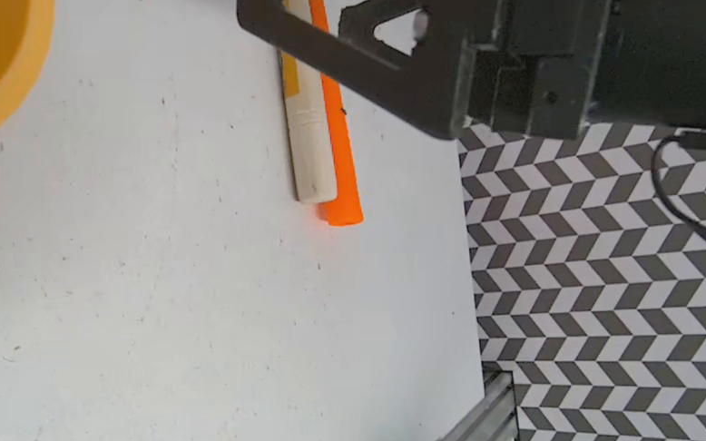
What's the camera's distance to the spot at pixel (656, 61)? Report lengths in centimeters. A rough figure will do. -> approximately 19 cm
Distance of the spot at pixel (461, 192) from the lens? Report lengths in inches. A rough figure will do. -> approximately 26 in
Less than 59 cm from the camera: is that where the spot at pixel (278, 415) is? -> yes
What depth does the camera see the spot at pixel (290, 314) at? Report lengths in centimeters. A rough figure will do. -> approximately 37 cm
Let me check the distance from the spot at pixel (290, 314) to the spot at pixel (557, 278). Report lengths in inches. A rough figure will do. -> approximately 16 in
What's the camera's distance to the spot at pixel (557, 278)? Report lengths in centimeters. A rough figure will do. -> approximately 70 cm
